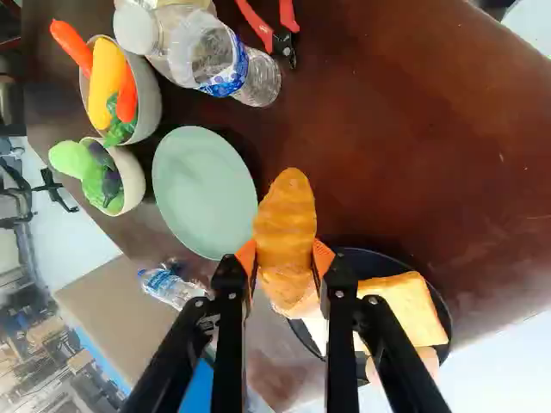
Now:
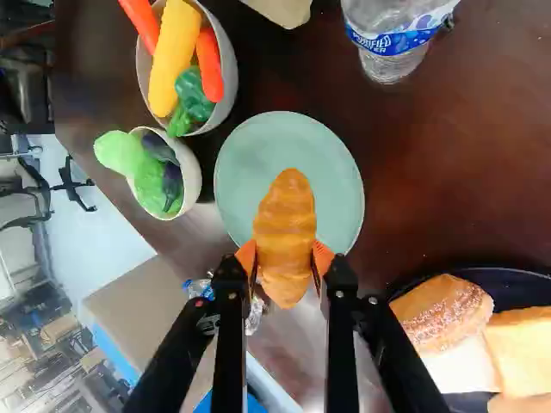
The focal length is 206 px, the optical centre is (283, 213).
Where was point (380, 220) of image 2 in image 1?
hidden
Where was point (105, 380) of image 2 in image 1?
[93, 382]
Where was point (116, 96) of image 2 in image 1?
[75, 108]
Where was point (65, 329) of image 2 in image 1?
[52, 332]
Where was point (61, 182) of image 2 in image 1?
[43, 183]
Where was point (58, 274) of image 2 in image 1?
[43, 276]
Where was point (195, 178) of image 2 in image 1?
[135, 180]
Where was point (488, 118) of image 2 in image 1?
[329, 134]
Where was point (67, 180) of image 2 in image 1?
[49, 181]
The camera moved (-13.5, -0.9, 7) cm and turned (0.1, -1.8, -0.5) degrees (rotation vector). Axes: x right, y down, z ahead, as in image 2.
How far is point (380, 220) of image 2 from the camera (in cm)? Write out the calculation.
In image 1: hidden, so can't triangulate
Estimated depth ~ 27.7 cm
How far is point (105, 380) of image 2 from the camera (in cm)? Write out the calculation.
In image 1: (93, 382)
Lens distortion: too large to triangulate
Estimated depth ~ 426.2 cm
